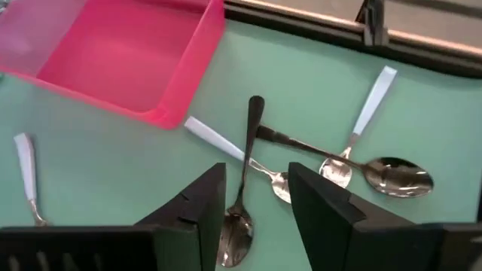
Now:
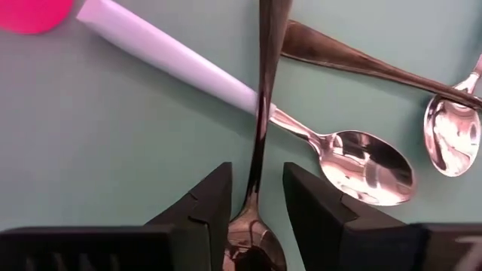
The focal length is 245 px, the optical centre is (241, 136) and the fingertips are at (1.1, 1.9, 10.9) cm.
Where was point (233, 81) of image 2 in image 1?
[236, 148]
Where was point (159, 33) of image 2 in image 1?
[209, 129]
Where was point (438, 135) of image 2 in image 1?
[325, 174]
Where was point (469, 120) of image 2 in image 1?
[342, 168]
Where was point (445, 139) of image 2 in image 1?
[329, 176]
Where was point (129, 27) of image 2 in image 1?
[200, 128]
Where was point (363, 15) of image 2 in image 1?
[294, 122]
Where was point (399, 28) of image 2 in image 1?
[311, 127]
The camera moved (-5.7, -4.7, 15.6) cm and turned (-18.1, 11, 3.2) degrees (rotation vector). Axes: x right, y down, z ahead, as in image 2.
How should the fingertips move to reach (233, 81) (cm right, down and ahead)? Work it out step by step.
In image 1: (236, 148)
Lens distortion: small
With the camera's turn undone = (236, 148) rotated by (18.1, -11, -3.2) degrees = (185, 70)
Disparity in x = 185 - 233 = -48 px
Pixels from centre = 185 - 241 = -56 px
Depth = (focal length · move right - pixels from centre · move ahead) / disparity = (245 · (-5.7) - (-56) · 15.6) / (-48) = (-1396.5 - (-873.6)) / (-48) = -522.9 / (-48) = 10.9 cm
Right of the camera = (x - centre x) · depth / focal length = (233 - 241) · 10.9 / 245 = -0.4 cm
Down from the camera = (y - centre y) · depth / focal length = (81 - 136) · 10.9 / 245 = -2.4 cm
From the fingertips = (right, down, depth) - fingertips = (-0.4, -2.4, 10.9) - (1.1, 1.9, 10.9) = (-1.5, -4.3, 0.0) cm
If I closed now, would that point be between the fingertips? no
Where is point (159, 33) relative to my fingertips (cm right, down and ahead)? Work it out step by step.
In image 1: (209, 129)
Lens distortion: small, but the point shifts too little to triangulate reliably
Depth ≈ 11.0 cm
Right of the camera = (x - centre x) · depth / focal length = (159 - 241) · 11.0 / 245 = -3.7 cm
Down from the camera = (y - centre y) · depth / focal length = (33 - 136) · 11.0 / 245 = -4.6 cm
From the fingertips = (right, down, depth) - fingertips = (-3.7, -4.6, 11.0) - (1.1, 1.9, 10.9) = (-4.8, -6.5, 0.1) cm
If I closed now, would that point be between the fingertips? no
